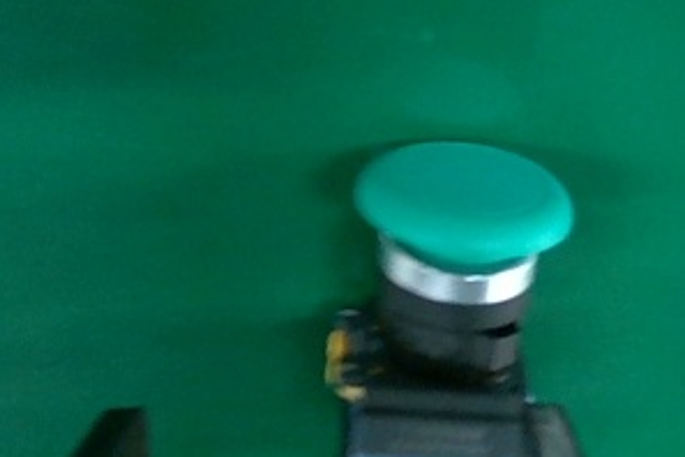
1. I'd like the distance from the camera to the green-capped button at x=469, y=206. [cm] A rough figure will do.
around 16 cm
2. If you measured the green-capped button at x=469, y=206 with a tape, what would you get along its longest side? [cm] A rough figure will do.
around 4 cm
